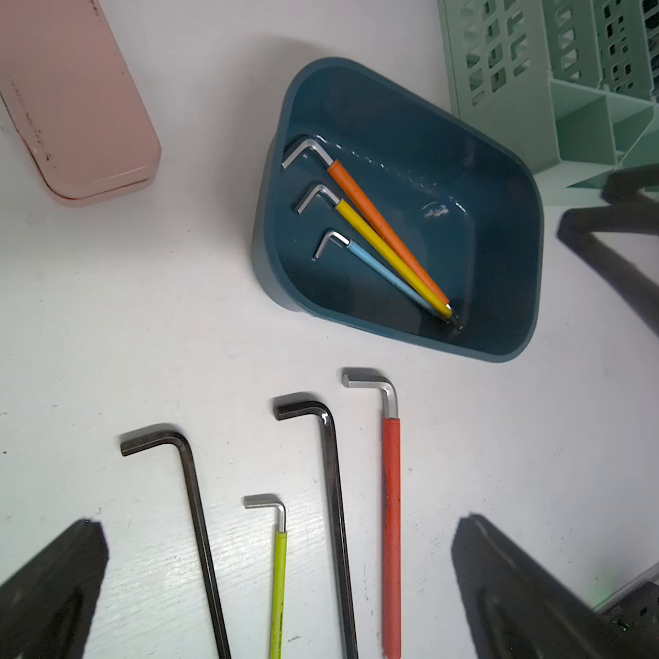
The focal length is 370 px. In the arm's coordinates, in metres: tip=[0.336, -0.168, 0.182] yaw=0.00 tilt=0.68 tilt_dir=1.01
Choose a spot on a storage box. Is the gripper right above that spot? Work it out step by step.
Storage box: pixel (502, 239)
Going straight down, the gripper lands at: (183, 427)
Error right in the image: about 0.278 m
Error up in the image: about 0.146 m
Image right, in the arm's axes = (cos(yaw), sin(yaw)) = (cos(0.00), sin(0.00)) = (1.000, 0.000)
Image up, in the arm's axes = (-sin(yaw), cos(yaw)) = (0.000, 1.000)
Move = error right * image right + error up * image up = 0.278 * (1.000, 0.000) + 0.146 * (0.000, 1.000) = (0.278, 0.146) m
New position = tip + move = (0.336, -0.168) + (0.278, 0.146) = (0.614, -0.022) m
Distance to move = sqrt(0.278^2 + 0.146^2) = 0.314 m
Lined up (within 0.02 m)? 0.314 >= 0.02, so no
